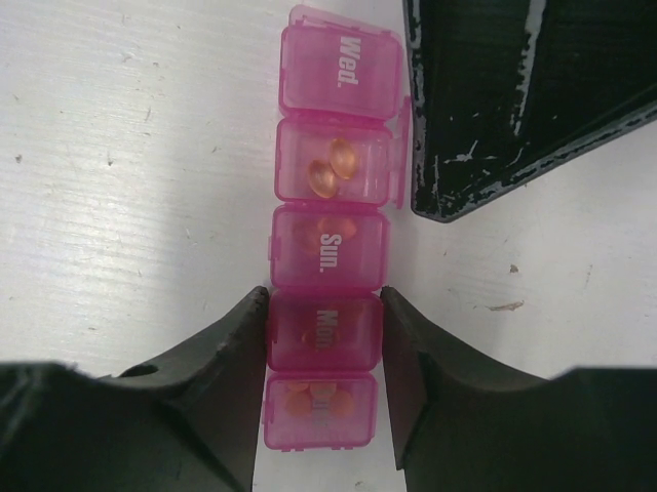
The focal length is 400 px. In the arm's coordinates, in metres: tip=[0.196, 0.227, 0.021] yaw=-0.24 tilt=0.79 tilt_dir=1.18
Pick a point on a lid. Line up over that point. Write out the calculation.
Lid: pixel (311, 410)
Going straight down, the gripper lands at: (326, 296)
Error right in the picture ≈ -0.007 m
Error up in the picture ≈ -0.037 m
Picture right, in the arm's axes = (cos(yaw), sin(yaw)) = (cos(-0.24), sin(-0.24)) = (0.971, -0.238)
Picture up, in the arm's axes = (-sin(yaw), cos(yaw)) = (0.238, 0.971)
Move = error right × picture right + error up × picture up = -0.007 × (0.971, -0.238) + (-0.037) × (0.238, 0.971) = (-0.016, -0.034) m
New position = tip + move = (0.196, 0.227) + (-0.016, -0.034) = (0.180, 0.193) m
Distance to move = √((-0.016)² + (-0.034)²) = 0.038 m
Lined up already (within 0.02 m)? 0.038 ≥ 0.02, so no
